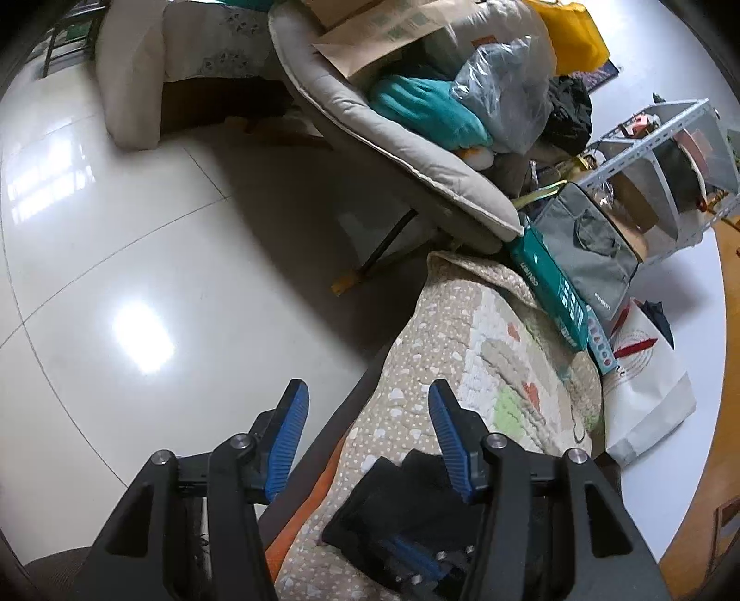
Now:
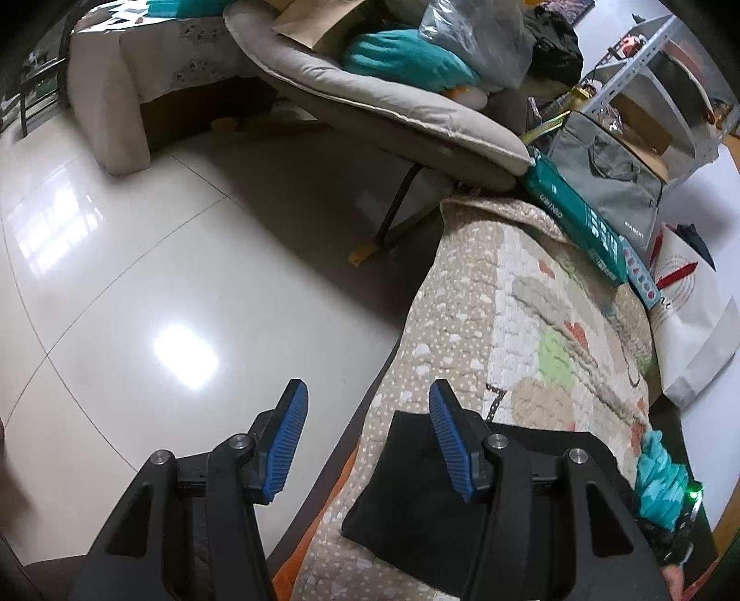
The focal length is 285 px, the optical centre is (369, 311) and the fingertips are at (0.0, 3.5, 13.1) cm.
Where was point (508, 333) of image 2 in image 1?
[472, 389]
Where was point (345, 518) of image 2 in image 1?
[322, 531]
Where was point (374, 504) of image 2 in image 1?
[351, 521]
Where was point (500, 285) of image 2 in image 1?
[471, 345]
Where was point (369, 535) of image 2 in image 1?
[348, 545]
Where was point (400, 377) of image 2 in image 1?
[376, 415]
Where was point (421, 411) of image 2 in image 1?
[391, 449]
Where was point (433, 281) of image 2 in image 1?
[412, 331]
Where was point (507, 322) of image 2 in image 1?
[472, 380]
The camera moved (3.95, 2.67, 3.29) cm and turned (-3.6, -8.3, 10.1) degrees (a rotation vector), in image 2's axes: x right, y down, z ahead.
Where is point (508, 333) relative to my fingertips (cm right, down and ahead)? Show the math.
Match in image 1: (472, 389)
Lens distortion: too large to triangulate
Estimated depth ≈ 29.2 cm
Right of the camera ≈ 15.6 cm
Down from the camera ≈ 2.5 cm
From the fingertips = (right, down, depth) − fingertips = (15.6, 2.5, 29.2) − (0.0, 3.5, 13.1) = (15.6, -1.0, 16.1) cm
Between the fingers? no
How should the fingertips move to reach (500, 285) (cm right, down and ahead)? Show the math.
Match in image 1: (471, 345)
Lens distortion: too large to triangulate
Estimated depth ≈ 33.1 cm
Right of the camera ≈ 16.6 cm
Down from the camera ≈ -3.2 cm
From the fingertips = (right, down, depth) − fingertips = (16.6, -3.2, 33.1) − (0.0, 3.5, 13.1) = (16.6, -6.7, 20.0) cm
Between the fingers? no
